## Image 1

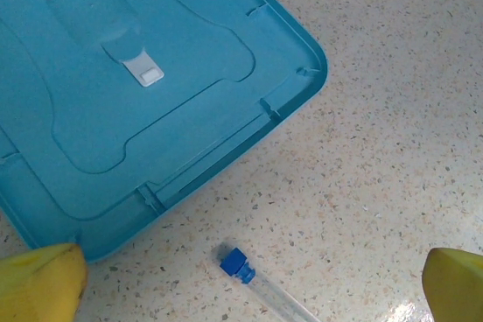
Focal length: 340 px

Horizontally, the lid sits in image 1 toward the left.
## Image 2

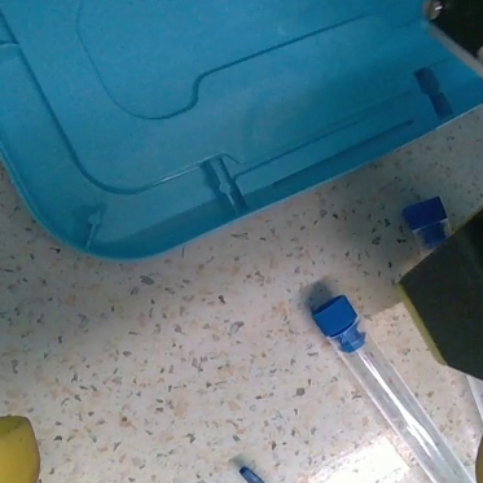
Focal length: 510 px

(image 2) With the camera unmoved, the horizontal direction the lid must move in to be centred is right.
